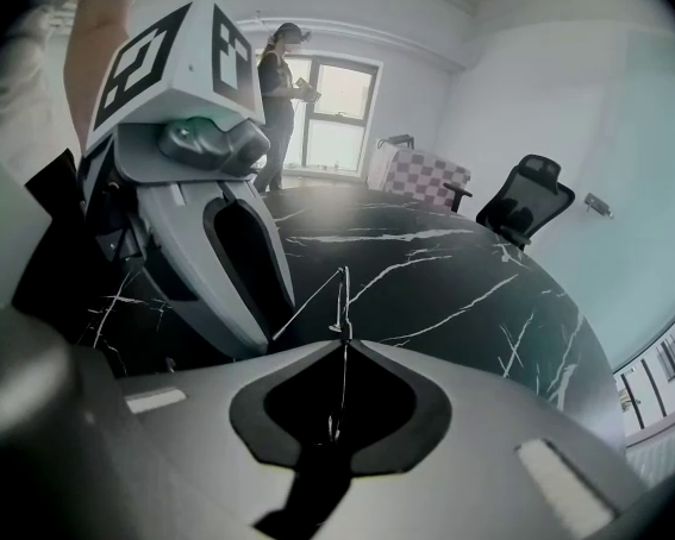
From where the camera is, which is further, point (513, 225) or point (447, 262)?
point (513, 225)

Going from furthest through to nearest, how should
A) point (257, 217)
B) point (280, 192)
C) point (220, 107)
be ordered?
point (280, 192), point (257, 217), point (220, 107)

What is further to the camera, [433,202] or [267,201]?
[433,202]

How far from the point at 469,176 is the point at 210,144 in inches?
63.39

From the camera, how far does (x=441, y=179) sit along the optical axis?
1.10 meters

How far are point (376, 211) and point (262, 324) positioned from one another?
31.6cm

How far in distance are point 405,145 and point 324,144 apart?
179.0 centimetres

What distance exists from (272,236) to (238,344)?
0.08 metres

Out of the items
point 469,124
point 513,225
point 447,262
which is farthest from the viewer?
point 469,124

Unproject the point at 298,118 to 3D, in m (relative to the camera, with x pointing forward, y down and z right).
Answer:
(2.187, -2.320, -0.647)

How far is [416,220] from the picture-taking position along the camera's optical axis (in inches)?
13.34

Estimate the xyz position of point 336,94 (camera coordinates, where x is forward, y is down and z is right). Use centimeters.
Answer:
(198.3, -264.0, -6.1)

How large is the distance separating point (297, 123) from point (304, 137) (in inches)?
10.01

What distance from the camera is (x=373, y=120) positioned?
6.795 feet

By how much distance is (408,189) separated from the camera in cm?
117.5

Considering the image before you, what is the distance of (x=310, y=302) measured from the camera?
17.5cm

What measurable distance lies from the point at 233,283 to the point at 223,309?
1.6 centimetres

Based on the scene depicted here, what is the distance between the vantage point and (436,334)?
6.30 inches

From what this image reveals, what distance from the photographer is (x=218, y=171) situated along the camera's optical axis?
0.301 feet

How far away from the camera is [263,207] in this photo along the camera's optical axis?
139 millimetres

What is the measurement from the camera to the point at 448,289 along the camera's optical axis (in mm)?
207

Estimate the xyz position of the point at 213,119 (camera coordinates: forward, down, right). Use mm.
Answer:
(68, -81, -70)

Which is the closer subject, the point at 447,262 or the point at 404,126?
the point at 447,262
